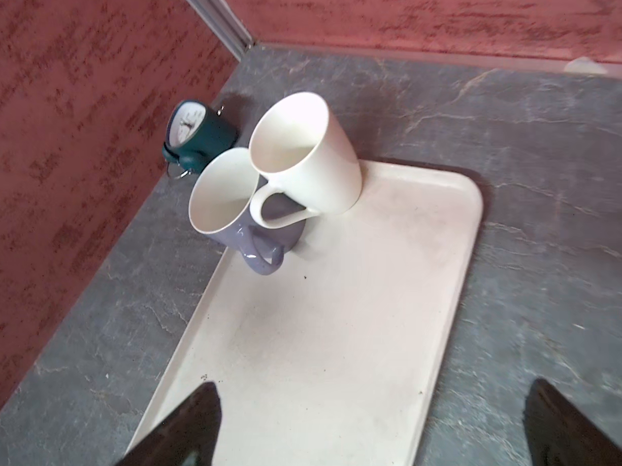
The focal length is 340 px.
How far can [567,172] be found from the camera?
0.839ft

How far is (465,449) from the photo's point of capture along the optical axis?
235 millimetres

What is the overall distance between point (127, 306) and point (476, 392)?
0.44 m

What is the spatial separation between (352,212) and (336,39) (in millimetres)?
289

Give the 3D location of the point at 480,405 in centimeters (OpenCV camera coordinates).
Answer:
(12.3, 11.7, 23.8)

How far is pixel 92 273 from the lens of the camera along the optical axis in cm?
64.1

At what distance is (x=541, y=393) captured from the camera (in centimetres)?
8.0

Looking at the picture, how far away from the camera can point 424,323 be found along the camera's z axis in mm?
277

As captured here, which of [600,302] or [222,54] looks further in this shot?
[222,54]

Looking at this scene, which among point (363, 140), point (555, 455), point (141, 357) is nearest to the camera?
point (555, 455)

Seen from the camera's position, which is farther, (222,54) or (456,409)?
(222,54)

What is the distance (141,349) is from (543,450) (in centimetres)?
46.2

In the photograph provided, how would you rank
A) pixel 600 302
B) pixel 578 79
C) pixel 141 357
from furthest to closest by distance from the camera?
pixel 141 357, pixel 578 79, pixel 600 302

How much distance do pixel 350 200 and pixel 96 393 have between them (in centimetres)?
37.9

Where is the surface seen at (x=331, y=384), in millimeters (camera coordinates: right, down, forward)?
(21, 121, 304)

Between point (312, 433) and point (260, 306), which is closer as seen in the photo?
point (312, 433)

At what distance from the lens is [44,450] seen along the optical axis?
47.8 cm

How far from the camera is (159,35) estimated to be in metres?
0.58

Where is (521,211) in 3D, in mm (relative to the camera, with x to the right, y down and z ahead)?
(181, -17, 267)

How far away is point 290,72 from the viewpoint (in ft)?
1.72

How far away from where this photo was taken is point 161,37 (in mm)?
587

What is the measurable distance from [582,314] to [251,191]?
0.33 m
